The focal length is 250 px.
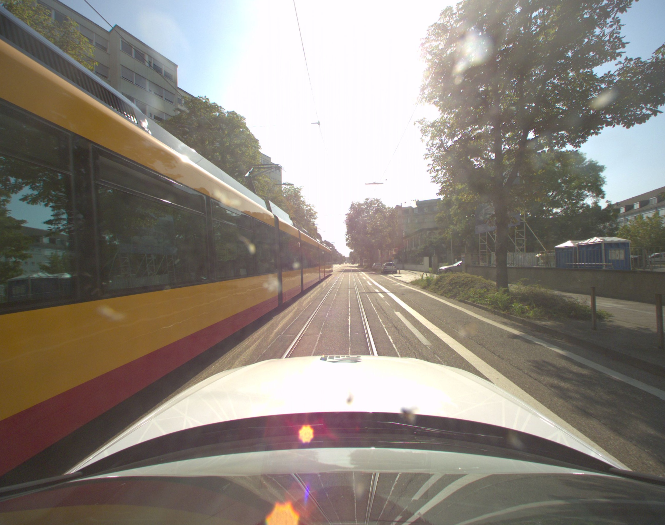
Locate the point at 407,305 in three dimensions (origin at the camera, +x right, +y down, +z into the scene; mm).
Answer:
(2436, 1514, 8645)

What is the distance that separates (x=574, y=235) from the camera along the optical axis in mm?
24656

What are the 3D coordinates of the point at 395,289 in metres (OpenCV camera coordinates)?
(3.16, 1.54, 13.51)

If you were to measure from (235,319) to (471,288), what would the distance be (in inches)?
366

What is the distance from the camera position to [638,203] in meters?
65.3

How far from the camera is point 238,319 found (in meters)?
4.65

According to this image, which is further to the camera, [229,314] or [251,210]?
[251,210]

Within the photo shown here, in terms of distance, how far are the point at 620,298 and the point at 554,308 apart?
451 centimetres

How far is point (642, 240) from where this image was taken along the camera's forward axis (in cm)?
4517

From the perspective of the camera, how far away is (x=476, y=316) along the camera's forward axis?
7.07 meters

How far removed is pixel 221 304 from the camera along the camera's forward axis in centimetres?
404

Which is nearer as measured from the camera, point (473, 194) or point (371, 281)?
point (473, 194)

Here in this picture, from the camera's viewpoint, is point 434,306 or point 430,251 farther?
point 430,251

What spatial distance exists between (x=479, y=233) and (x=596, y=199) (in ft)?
61.1

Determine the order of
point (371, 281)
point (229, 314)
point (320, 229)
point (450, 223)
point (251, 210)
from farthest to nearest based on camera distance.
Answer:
1. point (320, 229)
2. point (450, 223)
3. point (371, 281)
4. point (251, 210)
5. point (229, 314)

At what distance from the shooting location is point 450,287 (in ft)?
37.5

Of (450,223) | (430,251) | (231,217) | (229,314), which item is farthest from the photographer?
(430,251)

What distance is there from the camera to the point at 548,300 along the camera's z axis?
7.01m

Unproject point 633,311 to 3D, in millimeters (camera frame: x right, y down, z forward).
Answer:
(8030, 1354, 6745)

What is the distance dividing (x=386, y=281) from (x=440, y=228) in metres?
27.8

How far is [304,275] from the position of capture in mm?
11581

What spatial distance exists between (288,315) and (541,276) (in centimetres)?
1242

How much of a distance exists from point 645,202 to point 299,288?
322ft
